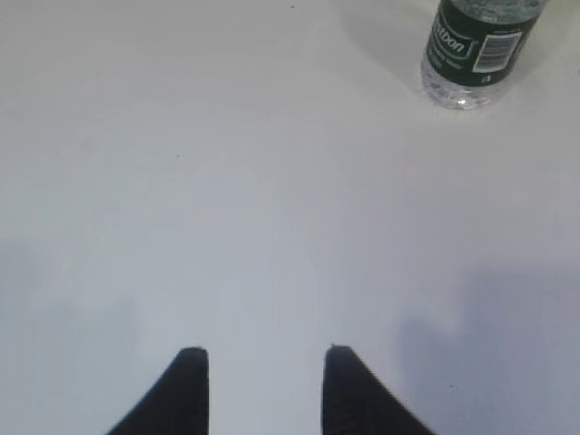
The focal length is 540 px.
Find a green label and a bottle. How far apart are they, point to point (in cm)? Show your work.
Green label: at (472, 51), depth ≈ 33.1 cm
Bottle: at (479, 31), depth ≈ 31.9 cm
Gap in the image plane ≈ 0.7 cm
Depth gap = 33.1 − 31.9 = 1.2 cm
Straight-line distance = √(gap in the image plane² + depth gap²) = √(0.7² + 1.2²) = 1.4 cm
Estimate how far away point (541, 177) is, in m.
0.357
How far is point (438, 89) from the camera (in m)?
0.374
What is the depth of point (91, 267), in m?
0.351
